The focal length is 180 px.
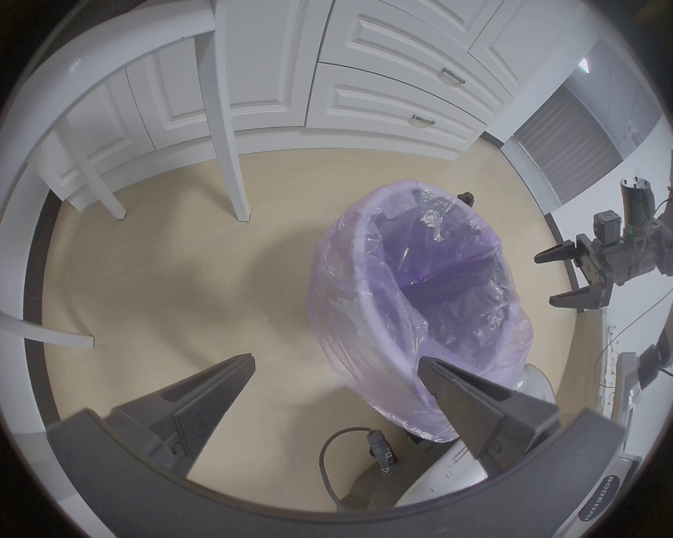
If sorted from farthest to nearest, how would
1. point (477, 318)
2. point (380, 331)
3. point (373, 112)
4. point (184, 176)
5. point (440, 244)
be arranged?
point (373, 112)
point (184, 176)
point (440, 244)
point (477, 318)
point (380, 331)

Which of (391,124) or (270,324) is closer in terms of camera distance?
(270,324)

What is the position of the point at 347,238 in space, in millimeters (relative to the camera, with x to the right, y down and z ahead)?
(9, -27, 150)

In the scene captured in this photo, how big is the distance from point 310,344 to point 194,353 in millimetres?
223

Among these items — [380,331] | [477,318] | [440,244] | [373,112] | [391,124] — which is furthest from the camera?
[391,124]

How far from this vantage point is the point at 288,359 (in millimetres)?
308

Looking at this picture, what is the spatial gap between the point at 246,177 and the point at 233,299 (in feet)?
1.051

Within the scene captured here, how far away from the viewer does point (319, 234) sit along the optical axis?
1.362 feet

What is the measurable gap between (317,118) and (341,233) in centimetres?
45.6

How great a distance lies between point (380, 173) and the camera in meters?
0.550

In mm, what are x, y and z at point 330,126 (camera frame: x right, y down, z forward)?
(-19, -413, 442)

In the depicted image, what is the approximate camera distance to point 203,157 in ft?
1.264

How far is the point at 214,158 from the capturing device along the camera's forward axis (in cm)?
40.9

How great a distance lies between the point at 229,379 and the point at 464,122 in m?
0.952

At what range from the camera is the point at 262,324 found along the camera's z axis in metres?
0.318

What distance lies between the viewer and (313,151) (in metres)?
0.511

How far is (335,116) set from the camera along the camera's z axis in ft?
1.358

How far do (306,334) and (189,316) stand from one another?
23.4 cm

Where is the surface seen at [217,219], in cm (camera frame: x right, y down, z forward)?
(-27.4, -11.6, 36.3)

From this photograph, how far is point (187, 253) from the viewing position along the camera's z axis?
0.320m

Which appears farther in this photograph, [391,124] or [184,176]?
[391,124]

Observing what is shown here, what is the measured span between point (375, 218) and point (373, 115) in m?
0.499

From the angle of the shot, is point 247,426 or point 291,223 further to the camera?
point 291,223
